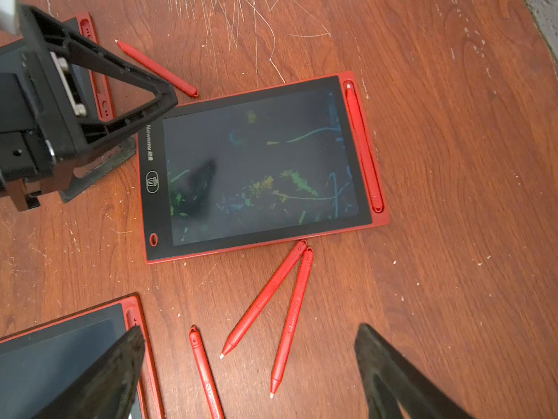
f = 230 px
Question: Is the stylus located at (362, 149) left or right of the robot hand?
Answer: right

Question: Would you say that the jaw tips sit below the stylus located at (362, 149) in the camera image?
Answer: yes

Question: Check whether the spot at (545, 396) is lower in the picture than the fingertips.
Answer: yes

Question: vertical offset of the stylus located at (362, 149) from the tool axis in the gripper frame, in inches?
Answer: up: 1.4 in

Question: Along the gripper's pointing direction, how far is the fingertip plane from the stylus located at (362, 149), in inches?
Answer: around 6.3 in

